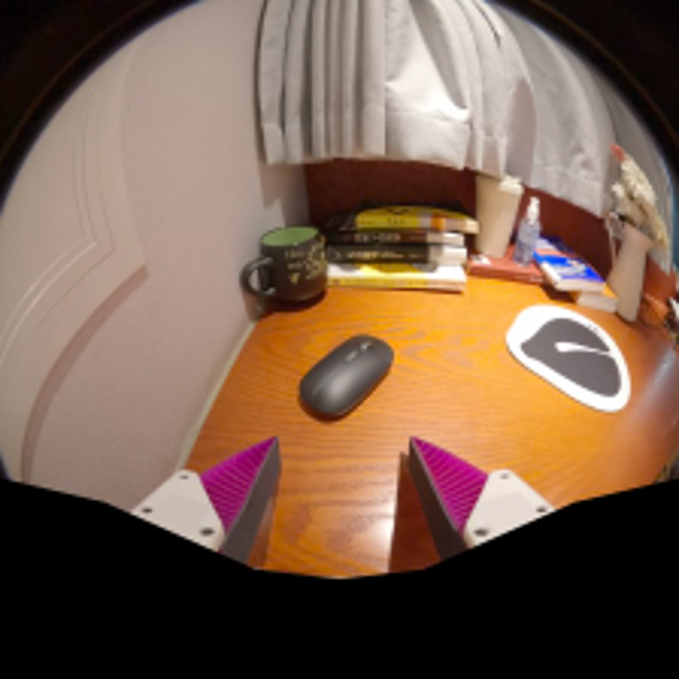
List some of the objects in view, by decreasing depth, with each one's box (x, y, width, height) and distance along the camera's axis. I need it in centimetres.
book: [324, 242, 143, 22], 40.4 cm
book: [467, 246, 79, 39], 40.1 cm
book: [355, 206, 124, 27], 39.9 cm
book: [324, 227, 143, 19], 38.5 cm
book: [327, 264, 140, 27], 37.3 cm
white cup: [476, 173, 48, 85], 34.3 cm
clear spray bottle: [512, 197, 31, 70], 33.9 cm
dark green mug: [239, 227, 88, 76], 31.7 cm
black computer mouse: [300, 333, 94, 85], 25.0 cm

